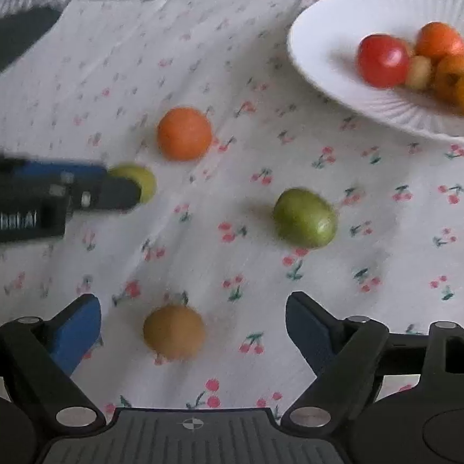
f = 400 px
After mirroring the image left-to-right, which would appear higher, the green fruit near (304, 219) or the orange fruit near (183, 130)? the orange fruit
In a horizontally mirrored copy of this shot, the green fruit near (304, 219) sits on which side of the brown fruit near (174, 330), right or left? left
Suppose the robot is aiming for the green fruit near (304, 219) but is positioned above the brown fruit near (174, 330) by mistake. To fix this, should it move left or right? right
Which has less clearance from the photo's top edge, the brown fruit near (174, 330) or the orange fruit near (183, 130)? the orange fruit
Once the picture is rotated 180 degrees, which would have the smaller top-origin y pixel value, the brown fruit near (174, 330) or the green fruit near (304, 219)? the brown fruit
